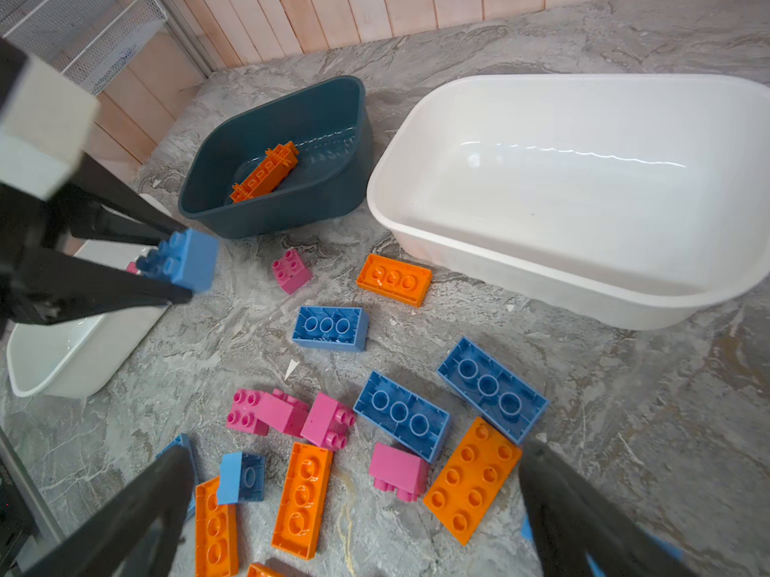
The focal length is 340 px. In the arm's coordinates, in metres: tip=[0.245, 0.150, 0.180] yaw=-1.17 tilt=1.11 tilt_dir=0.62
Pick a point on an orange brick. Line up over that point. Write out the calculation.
Orange brick: at (464, 490)
Where the gripper would land: (448, 488)
Gap right in the image: about 0.009 m
Gap up in the image: about -0.001 m
Image right, in the arm's axes = (cos(yaw), sin(yaw)) = (cos(-1.17), sin(-1.17)) = (0.390, -0.921)
Image up, in the arm's axes = (-sin(yaw), cos(yaw)) = (0.921, 0.390)
Move = gap right * image right + gap up * image up = 0.009 * (0.390, -0.921) + (-0.001) * (0.921, 0.390) = (0.003, -0.009) m
New position = tip + move = (0.245, 0.150) + (0.003, -0.009) = (0.248, 0.141) m
Distance to move = sqrt(0.003^2 + (-0.009)^2) = 0.009 m
Lined up already (within 0.02 m)? 0.009 < 0.02, so yes
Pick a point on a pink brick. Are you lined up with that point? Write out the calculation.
Pink brick: at (397, 469)
Where the gripper would land: (448, 488)
Gap right in the image: about -0.026 m
Gap up in the image: about 0.010 m
Image right, in the arm's axes = (cos(yaw), sin(yaw)) = (cos(-1.17), sin(-1.17)) = (0.390, -0.921)
Image up, in the arm's axes = (-sin(yaw), cos(yaw)) = (0.921, 0.390)
Move = gap right * image right + gap up * image up = -0.026 * (0.390, -0.921) + 0.010 * (0.921, 0.390) = (-0.001, 0.028) m
New position = tip + move = (0.245, 0.150) + (-0.001, 0.028) = (0.244, 0.178) m
Distance to move = sqrt((-0.001)^2 + 0.028^2) = 0.028 m
Lined up (within 0.02 m)? 0.028 >= 0.02, so no
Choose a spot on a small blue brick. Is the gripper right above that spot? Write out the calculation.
Small blue brick: at (400, 412)
Where the gripper would land: (448, 488)
Gap right in the image: about -0.026 m
Gap up in the image: about 0.045 m
Image right, in the arm's axes = (cos(yaw), sin(yaw)) = (cos(-1.17), sin(-1.17)) = (0.390, -0.921)
Image up, in the arm's axes = (-sin(yaw), cos(yaw)) = (0.921, 0.390)
Move = gap right * image right + gap up * image up = -0.026 * (0.390, -0.921) + 0.045 * (0.921, 0.390) = (0.031, 0.041) m
New position = tip + move = (0.245, 0.150) + (0.031, 0.041) = (0.276, 0.191) m
Distance to move = sqrt(0.031^2 + 0.041^2) = 0.051 m
Lined up (within 0.02 m)? 0.051 >= 0.02, so no
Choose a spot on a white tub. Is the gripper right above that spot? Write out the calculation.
White tub: at (605, 193)
Where the gripper would land: (448, 488)
Gap right in the image: about 0.156 m
Gap up in the image: about 0.187 m
Image right, in the arm's axes = (cos(yaw), sin(yaw)) = (cos(-1.17), sin(-1.17)) = (0.390, -0.921)
Image up, in the arm's axes = (-sin(yaw), cos(yaw)) = (0.921, 0.390)
Move = gap right * image right + gap up * image up = 0.156 * (0.390, -0.921) + 0.187 * (0.921, 0.390) = (0.233, -0.071) m
New position = tip + move = (0.245, 0.150) + (0.233, -0.071) = (0.478, 0.079) m
Distance to move = sqrt(0.233^2 + (-0.071)^2) = 0.244 m
Lined up (within 0.02 m)? 0.244 >= 0.02, so no
